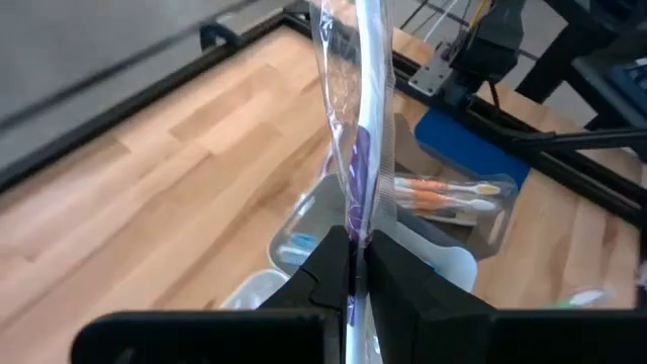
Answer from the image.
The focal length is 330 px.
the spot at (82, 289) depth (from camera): 34 centimeters
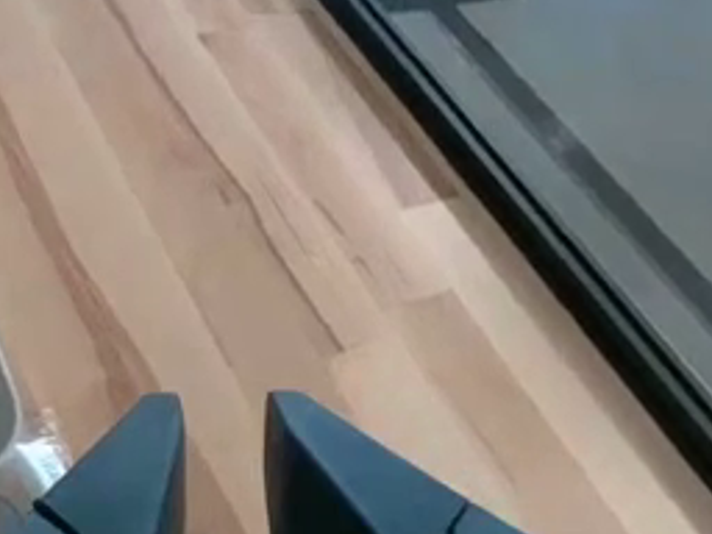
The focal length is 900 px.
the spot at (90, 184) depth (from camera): 45 centimeters
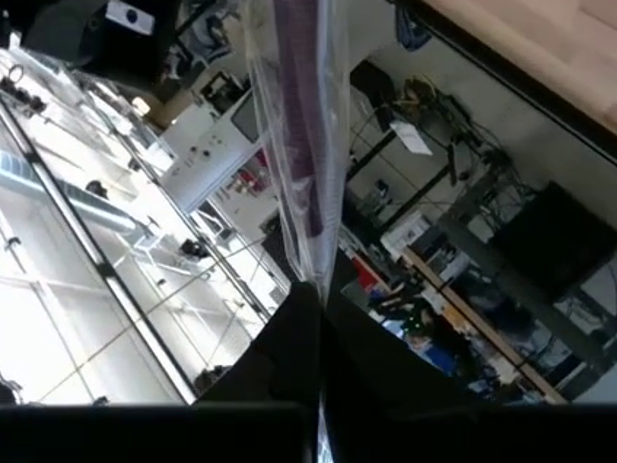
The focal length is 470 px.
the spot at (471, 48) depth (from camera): 57 centimeters
